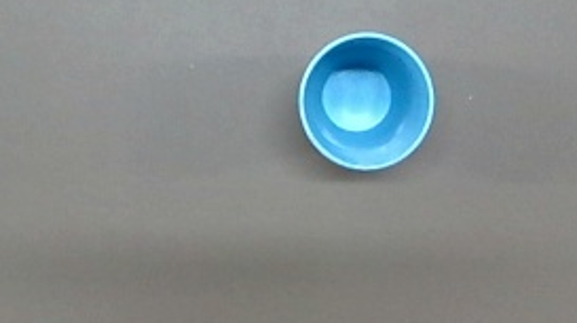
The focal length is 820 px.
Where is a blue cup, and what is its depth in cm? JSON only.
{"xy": [364, 100], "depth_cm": 58.5}
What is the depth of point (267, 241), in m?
0.603
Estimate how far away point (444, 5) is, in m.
0.570
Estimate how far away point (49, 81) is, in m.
0.577
